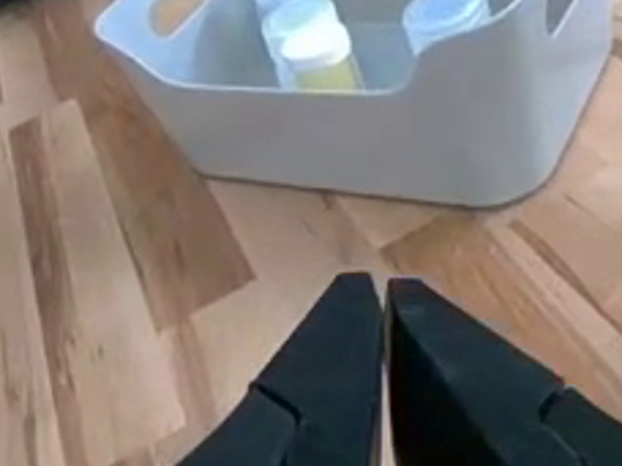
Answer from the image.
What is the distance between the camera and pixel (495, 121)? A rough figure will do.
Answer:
Looks like 30 cm.
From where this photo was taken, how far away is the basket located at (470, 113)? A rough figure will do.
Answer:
It's roughly 30 cm from the lens.
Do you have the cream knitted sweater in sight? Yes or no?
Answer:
No.
